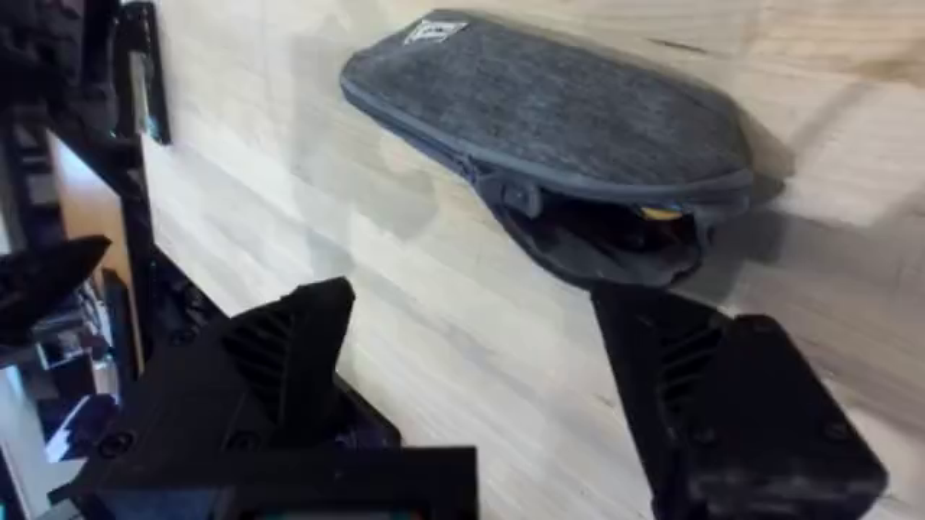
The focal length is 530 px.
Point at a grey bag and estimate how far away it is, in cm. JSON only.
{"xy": [596, 146], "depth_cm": 21.4}
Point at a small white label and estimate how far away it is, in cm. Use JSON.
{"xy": [435, 31], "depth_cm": 29.4}
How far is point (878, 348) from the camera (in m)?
0.228
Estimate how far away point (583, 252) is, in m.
0.237
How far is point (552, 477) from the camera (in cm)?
38.2
